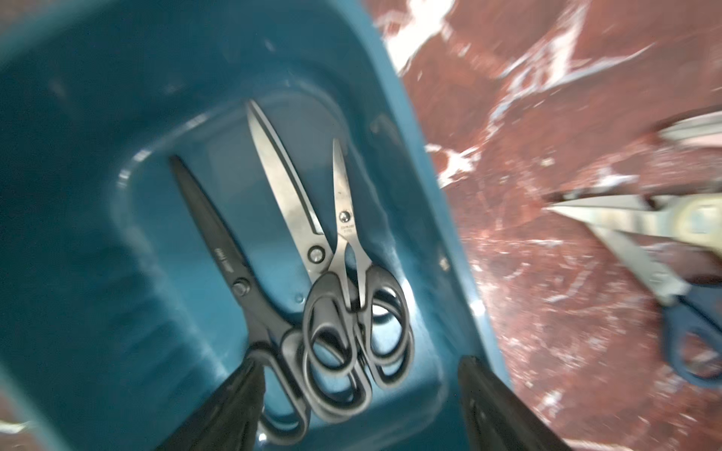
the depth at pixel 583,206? I'd say 5.8in.
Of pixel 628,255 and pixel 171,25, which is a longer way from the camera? It would be pixel 628,255.
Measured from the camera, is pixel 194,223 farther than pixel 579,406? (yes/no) No
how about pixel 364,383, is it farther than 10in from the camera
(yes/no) No
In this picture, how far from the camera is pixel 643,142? 5.7in or so.
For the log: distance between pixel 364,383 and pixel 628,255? About 7.0in.
